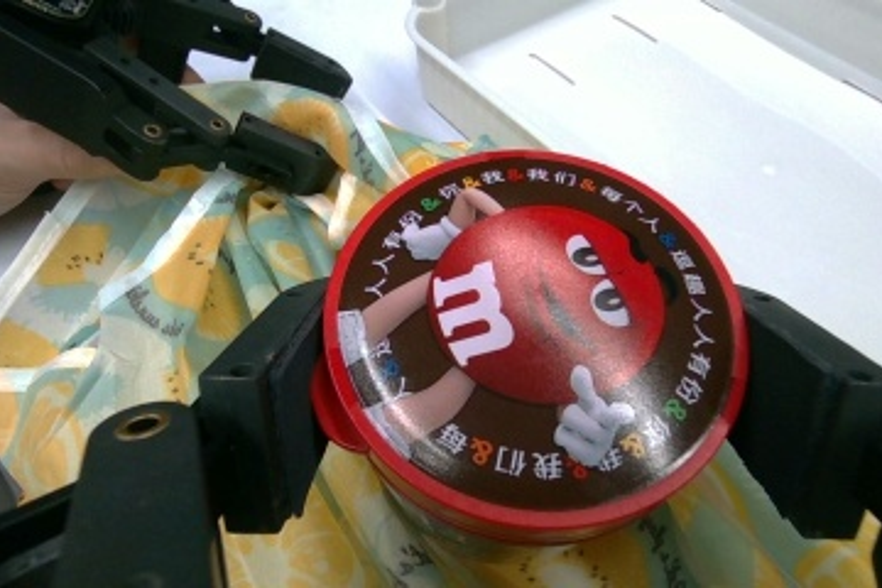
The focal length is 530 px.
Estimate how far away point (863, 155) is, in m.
0.24
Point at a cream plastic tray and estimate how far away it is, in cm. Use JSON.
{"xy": [836, 202], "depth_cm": 23.0}
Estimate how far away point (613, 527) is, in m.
0.08
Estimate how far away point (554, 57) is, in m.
0.28
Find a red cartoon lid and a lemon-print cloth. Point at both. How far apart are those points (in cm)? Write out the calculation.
Red cartoon lid: at (535, 331), depth ≈ 8.6 cm
Lemon-print cloth: at (155, 263), depth ≈ 16.1 cm
Offset in the image plane ≈ 10.8 cm
Depth offset = 16.1 − 8.6 = 7.5 cm
Straight-line distance = √(offset in the image plane² + depth offset²) = √(10.8² + 7.5²) = 13.1 cm
